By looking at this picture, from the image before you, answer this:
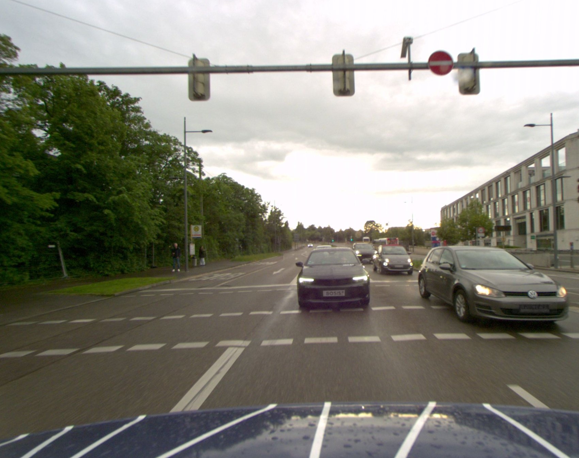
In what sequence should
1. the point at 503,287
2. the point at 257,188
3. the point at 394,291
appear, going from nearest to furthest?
the point at 503,287
the point at 394,291
the point at 257,188

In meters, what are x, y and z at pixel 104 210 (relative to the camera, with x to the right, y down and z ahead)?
(-9.65, -0.91, 18.07)

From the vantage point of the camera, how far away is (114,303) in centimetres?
1125

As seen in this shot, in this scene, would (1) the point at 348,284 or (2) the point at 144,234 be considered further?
(2) the point at 144,234

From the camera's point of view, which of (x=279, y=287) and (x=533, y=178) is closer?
(x=279, y=287)

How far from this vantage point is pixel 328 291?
6826 mm

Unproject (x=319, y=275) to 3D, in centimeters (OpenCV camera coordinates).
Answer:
(72, 106, 689)

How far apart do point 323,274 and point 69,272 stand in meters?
16.0

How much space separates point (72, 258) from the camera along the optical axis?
57.5ft

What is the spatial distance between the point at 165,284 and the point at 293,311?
31.2 ft

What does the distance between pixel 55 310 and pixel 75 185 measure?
9514 millimetres

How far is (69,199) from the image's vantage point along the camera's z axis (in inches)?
672

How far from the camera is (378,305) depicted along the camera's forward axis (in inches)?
301

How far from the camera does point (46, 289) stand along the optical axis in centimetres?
1463

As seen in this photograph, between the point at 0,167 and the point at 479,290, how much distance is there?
16.0 m

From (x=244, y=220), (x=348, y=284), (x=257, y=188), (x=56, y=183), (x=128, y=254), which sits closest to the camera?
(x=348, y=284)

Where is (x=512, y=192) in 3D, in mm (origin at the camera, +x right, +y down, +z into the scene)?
(41263, -6651, 52529)

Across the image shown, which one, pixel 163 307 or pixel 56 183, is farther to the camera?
pixel 56 183

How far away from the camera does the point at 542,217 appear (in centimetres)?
4336

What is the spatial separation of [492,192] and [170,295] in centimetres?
7077

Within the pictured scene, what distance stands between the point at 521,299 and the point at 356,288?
12.3 feet

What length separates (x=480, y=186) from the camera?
69.2m

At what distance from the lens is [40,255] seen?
1633 centimetres
